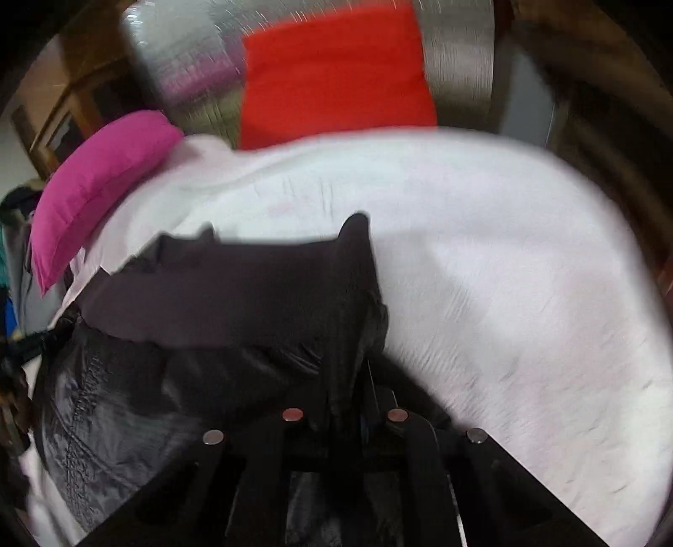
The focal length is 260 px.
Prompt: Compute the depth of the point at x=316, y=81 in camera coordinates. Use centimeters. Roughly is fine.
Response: 37 centimeters.

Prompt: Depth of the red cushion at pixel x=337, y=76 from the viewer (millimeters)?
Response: Approximately 359 millimeters.

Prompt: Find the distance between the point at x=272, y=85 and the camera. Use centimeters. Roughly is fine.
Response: I'd estimate 39 centimeters.

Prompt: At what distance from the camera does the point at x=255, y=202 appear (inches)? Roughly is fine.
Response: It's about 12 inches away.

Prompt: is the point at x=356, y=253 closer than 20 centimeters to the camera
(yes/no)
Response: yes

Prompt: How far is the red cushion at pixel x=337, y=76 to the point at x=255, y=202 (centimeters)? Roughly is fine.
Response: roughly 32 centimeters

